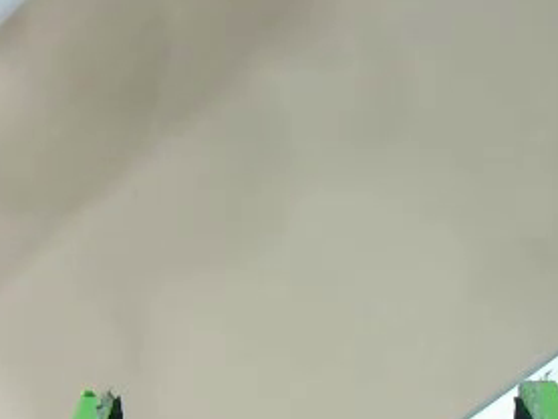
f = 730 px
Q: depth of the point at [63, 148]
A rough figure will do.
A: 392 millimetres.
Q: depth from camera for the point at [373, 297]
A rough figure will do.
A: 396 millimetres.
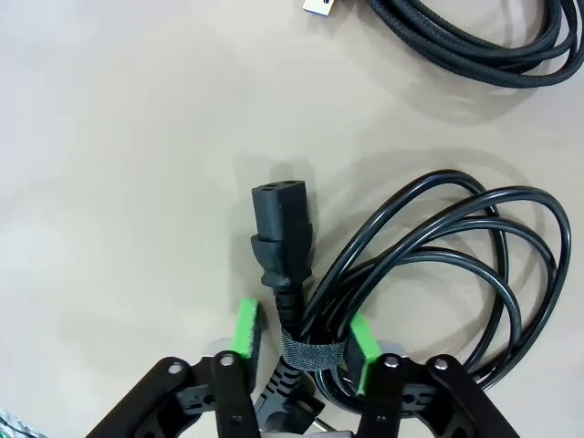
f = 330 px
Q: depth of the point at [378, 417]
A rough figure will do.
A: 74 millimetres.
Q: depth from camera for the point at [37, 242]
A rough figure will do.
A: 166 millimetres.
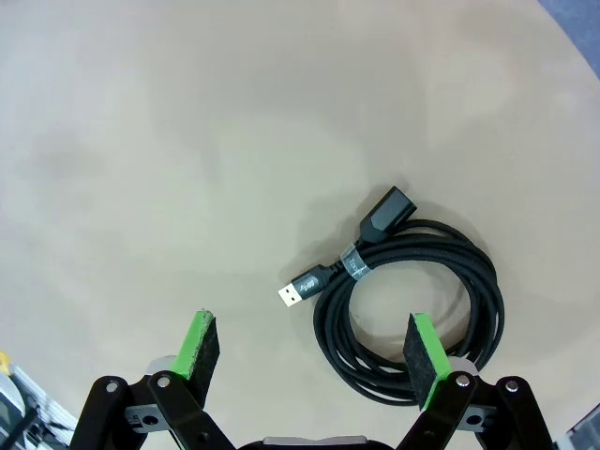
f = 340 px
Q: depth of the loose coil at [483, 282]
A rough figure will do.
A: 178 millimetres.
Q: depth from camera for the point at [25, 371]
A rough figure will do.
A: 311 millimetres.
